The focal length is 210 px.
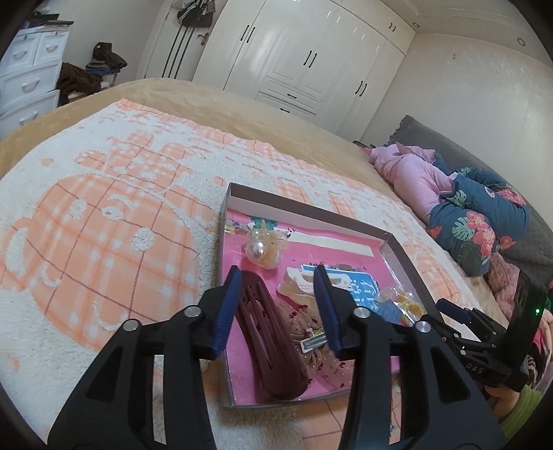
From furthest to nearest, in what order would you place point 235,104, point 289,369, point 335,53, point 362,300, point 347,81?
point 347,81 > point 335,53 > point 235,104 > point 362,300 > point 289,369

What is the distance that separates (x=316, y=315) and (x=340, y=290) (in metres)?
0.09

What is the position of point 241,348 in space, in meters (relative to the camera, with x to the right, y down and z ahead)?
(-0.026, 0.097, 0.139)

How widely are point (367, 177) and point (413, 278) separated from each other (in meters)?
0.65

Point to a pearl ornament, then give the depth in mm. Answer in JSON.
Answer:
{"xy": [259, 247], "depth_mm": 196}

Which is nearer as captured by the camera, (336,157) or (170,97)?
(170,97)

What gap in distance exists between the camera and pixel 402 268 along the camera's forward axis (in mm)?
311

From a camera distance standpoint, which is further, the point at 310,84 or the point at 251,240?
the point at 310,84

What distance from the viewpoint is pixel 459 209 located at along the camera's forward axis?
1.990ft

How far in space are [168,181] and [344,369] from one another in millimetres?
284

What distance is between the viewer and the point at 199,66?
182.6 centimetres

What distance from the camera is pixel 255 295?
163mm

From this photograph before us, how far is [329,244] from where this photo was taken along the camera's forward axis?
298 mm

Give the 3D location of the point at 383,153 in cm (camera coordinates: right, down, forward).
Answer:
(66.8, -41.8, 115.9)

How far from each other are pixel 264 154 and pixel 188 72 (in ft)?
9.09

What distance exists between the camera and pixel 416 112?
1838 mm

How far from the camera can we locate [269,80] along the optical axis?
209.0 centimetres

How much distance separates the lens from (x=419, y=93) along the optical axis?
176.9cm
